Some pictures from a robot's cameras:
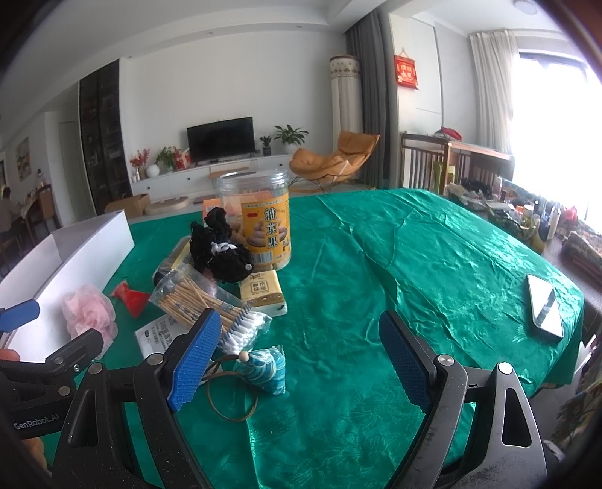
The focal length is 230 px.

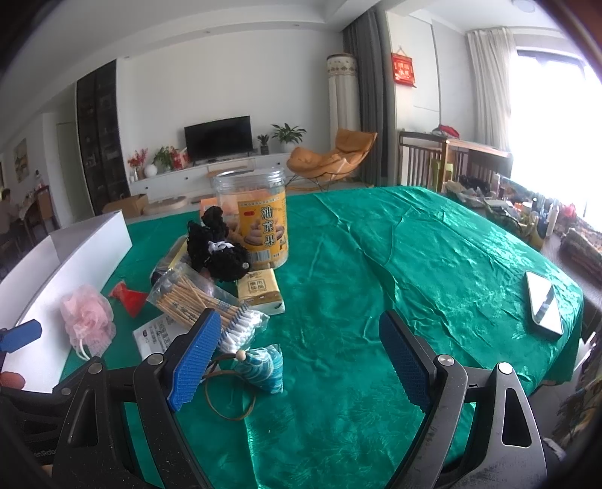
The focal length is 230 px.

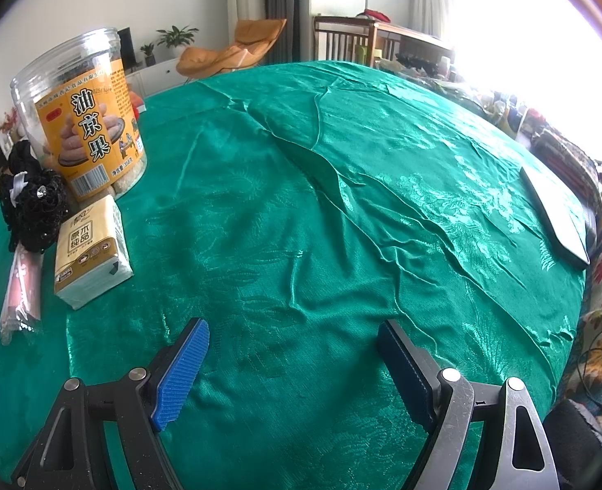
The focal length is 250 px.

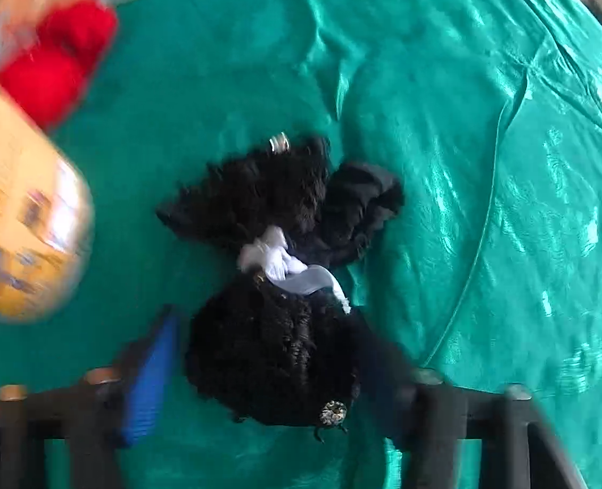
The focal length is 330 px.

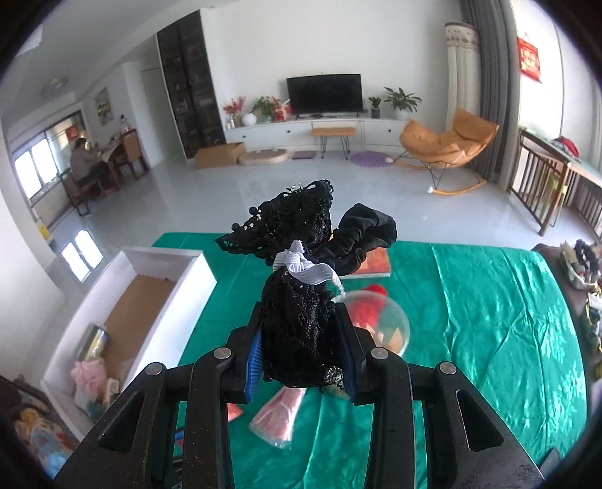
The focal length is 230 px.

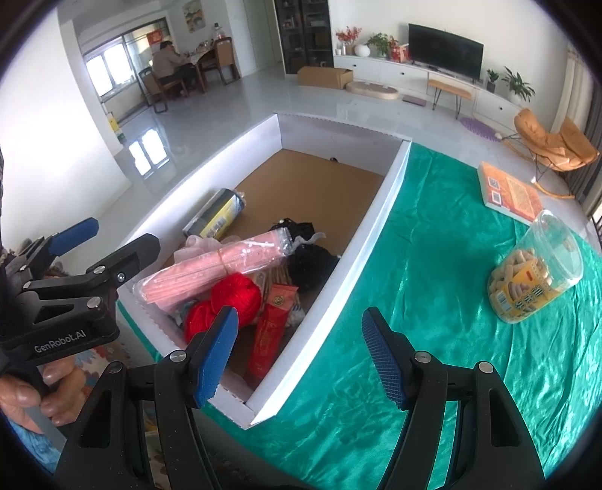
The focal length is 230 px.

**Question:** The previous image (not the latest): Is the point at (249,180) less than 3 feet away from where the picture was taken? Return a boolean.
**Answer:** False

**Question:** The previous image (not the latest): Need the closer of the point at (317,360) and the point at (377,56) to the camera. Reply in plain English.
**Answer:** It looks like the point at (317,360) is nearer.

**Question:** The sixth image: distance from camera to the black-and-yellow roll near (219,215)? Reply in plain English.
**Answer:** The black-and-yellow roll near (219,215) sits about 1 foot away.

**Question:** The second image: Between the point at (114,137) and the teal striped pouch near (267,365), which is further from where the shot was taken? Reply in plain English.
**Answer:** The point at (114,137) is the farther one.

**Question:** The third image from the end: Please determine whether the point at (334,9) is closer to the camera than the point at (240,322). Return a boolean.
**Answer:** False

